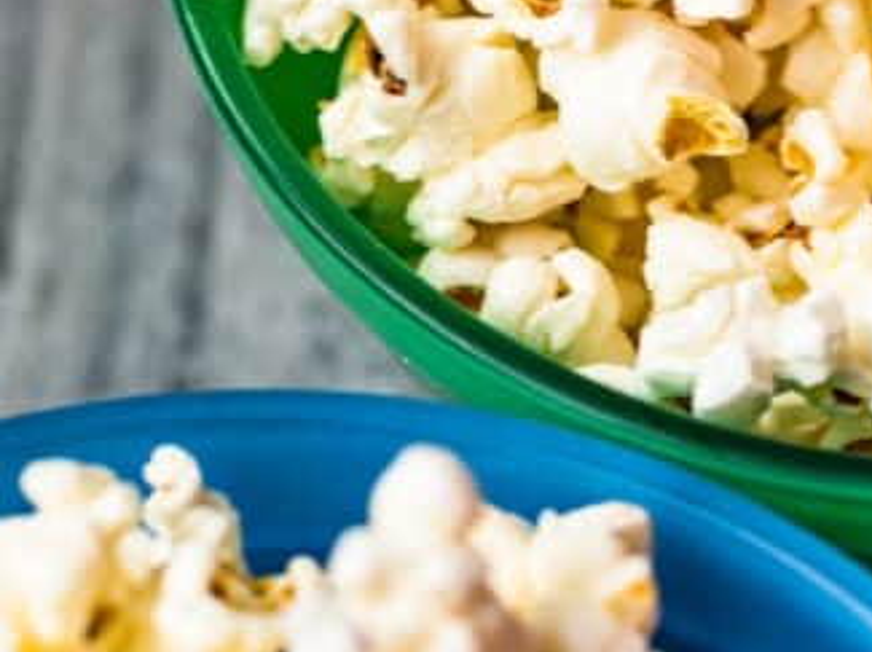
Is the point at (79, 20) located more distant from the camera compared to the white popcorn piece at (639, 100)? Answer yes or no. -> yes
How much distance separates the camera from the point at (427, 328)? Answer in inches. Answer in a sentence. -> The point at (427, 328) is at a depth of 24.1 in.
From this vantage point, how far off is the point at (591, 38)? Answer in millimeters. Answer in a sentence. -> Relative to the camera, the point at (591, 38) sits at a depth of 611 mm.
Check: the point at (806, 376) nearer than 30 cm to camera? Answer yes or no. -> no
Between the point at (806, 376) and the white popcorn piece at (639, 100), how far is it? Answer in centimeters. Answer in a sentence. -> As the crow flies, the white popcorn piece at (639, 100) to the point at (806, 376) is 4.2 cm.
